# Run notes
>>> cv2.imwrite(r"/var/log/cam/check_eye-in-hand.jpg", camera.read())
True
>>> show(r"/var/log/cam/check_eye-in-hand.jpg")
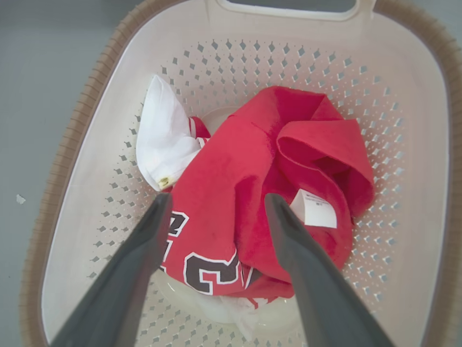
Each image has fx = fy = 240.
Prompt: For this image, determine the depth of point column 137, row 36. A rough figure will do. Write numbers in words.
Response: One hundred sixty-four millimetres.

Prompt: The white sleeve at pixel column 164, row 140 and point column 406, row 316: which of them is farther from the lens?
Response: The white sleeve at pixel column 164, row 140.

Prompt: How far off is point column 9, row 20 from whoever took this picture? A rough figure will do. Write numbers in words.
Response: Four hundred forty millimetres.

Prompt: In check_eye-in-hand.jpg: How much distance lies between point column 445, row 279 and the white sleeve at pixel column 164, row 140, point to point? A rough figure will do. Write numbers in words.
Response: Two hundred five millimetres.

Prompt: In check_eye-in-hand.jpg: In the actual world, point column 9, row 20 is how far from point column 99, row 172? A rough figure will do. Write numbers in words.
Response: Five hundred forty millimetres.

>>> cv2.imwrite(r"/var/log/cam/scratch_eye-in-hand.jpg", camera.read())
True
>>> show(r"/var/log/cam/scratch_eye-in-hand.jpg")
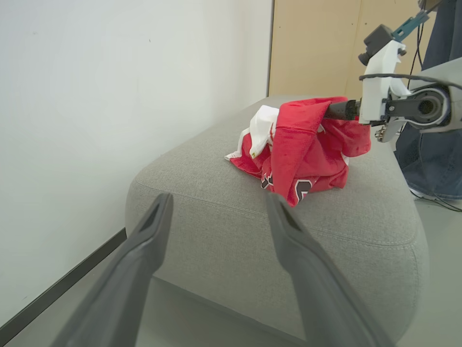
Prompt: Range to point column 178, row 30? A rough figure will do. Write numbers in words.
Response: Eight hundred five millimetres.

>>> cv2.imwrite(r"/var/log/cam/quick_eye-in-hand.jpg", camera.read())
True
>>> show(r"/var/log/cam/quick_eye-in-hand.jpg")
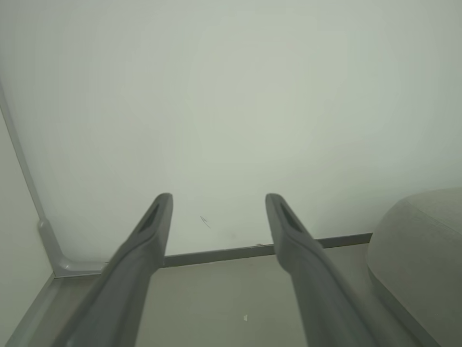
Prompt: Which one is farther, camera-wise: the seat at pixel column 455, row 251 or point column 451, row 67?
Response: Point column 451, row 67.

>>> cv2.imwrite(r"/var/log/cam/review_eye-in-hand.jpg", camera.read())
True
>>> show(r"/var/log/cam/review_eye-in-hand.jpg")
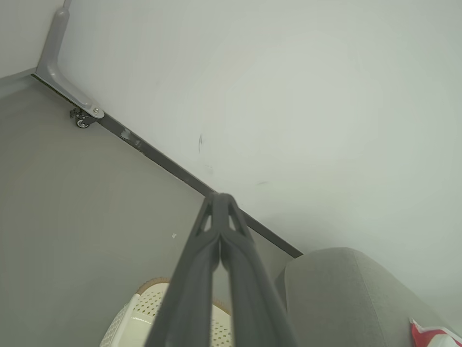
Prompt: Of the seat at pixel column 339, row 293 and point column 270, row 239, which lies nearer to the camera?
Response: The seat at pixel column 339, row 293.

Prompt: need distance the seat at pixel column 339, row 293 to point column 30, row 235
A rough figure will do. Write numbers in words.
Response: Six hundred ninety-seven millimetres.

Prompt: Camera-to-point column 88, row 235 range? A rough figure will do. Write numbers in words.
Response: Five hundred sixteen millimetres.

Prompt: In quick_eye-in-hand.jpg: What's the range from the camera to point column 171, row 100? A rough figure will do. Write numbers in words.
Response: Six hundred twelve millimetres.

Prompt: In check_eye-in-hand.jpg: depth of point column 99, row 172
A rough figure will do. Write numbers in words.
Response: One hundred eighty-five millimetres.

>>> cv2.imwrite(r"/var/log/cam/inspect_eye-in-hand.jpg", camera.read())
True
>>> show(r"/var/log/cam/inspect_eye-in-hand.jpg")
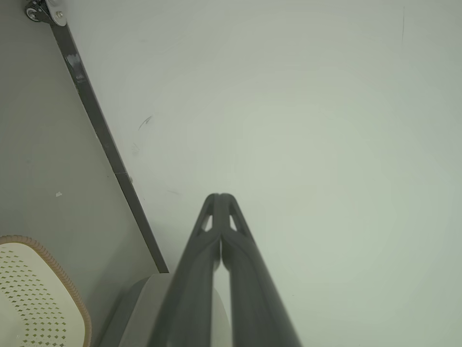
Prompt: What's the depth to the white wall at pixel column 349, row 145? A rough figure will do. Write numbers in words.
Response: Six hundred ninety-one millimetres.

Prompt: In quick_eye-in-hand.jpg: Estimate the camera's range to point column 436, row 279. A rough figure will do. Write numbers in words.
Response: Four hundred sixty-nine millimetres.

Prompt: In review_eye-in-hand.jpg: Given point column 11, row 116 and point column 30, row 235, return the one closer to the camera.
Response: Point column 30, row 235.

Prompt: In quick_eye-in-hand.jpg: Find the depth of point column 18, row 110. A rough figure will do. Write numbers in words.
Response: Five hundred fifty-four millimetres.

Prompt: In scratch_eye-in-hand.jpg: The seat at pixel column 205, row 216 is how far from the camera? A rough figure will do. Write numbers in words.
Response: Three hundred ninety-seven millimetres.

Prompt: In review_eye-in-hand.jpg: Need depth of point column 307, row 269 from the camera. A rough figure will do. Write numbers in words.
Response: Six hundred ninety-two millimetres.

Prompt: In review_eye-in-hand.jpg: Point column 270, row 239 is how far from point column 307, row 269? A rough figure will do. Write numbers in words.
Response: Three hundred nine millimetres.

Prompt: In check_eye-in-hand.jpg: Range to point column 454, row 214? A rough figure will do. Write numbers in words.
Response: One hundred twelve millimetres.

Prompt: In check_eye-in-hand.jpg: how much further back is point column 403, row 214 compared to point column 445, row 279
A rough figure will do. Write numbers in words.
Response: Thirty-eight millimetres.

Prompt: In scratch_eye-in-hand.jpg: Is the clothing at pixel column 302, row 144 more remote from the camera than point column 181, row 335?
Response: No.

